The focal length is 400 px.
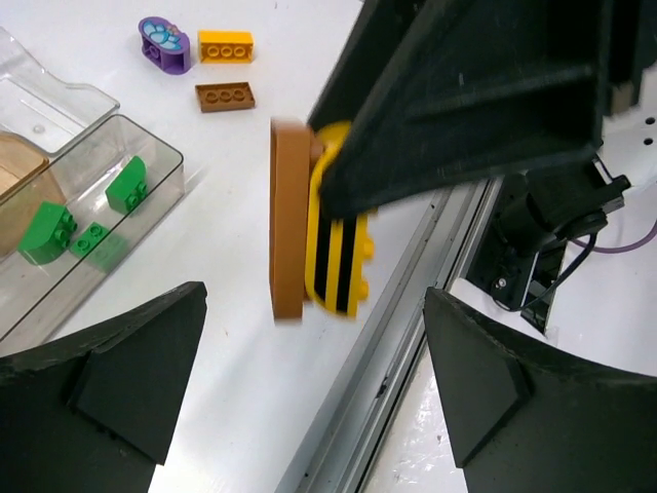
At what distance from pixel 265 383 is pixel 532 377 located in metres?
0.320

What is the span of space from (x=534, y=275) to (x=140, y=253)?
444 mm

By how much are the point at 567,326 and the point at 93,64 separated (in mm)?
630

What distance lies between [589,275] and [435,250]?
0.722 ft

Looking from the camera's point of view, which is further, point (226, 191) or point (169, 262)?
point (226, 191)

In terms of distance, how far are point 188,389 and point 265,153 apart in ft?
0.868

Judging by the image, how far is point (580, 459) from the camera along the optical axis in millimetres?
60

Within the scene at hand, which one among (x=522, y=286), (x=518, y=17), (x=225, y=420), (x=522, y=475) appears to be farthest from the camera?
(x=522, y=286)

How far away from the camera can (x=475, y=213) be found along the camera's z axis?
523 millimetres

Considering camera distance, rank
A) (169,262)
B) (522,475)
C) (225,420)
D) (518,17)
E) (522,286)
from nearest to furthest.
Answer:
(522,475) → (518,17) → (225,420) → (169,262) → (522,286)

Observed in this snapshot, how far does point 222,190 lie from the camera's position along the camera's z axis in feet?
1.409

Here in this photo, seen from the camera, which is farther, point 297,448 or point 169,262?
point 169,262

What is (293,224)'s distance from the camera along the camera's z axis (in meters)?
0.124

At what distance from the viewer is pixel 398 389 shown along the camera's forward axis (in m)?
0.400

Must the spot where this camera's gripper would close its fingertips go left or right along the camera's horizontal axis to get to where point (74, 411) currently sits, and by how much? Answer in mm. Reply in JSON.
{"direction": "left", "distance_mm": 42}

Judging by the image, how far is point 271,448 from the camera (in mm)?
341

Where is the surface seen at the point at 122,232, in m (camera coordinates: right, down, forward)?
(-0.176, -0.015, 0.343)

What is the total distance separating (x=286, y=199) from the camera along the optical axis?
12.1 centimetres

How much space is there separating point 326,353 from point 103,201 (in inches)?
10.28

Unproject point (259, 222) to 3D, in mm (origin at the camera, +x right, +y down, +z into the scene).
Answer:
(-73, -29, 426)

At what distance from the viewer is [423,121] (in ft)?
0.369

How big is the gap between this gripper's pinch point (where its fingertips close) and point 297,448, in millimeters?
252

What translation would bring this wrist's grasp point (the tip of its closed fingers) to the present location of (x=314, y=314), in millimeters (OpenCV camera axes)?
(-8, 47, 251)

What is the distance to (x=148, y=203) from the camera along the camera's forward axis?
14.10 inches

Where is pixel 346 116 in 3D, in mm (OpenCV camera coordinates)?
(7, -49, 147)

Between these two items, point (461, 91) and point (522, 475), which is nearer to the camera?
point (522, 475)

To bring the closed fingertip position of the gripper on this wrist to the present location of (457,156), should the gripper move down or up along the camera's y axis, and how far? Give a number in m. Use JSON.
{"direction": "up", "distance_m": 0.044}
